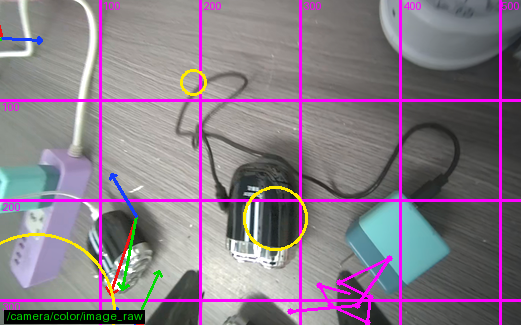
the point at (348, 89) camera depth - 7.3 inches
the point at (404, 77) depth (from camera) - 6.5 inches
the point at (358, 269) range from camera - 7.3 inches
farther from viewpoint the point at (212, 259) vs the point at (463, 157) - the point at (212, 259)
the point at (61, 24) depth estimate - 14.3 inches
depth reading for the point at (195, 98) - 10.0 inches
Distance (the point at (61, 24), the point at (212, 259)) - 15.1 inches
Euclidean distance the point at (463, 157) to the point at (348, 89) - 3.4 inches
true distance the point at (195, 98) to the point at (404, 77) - 7.5 inches
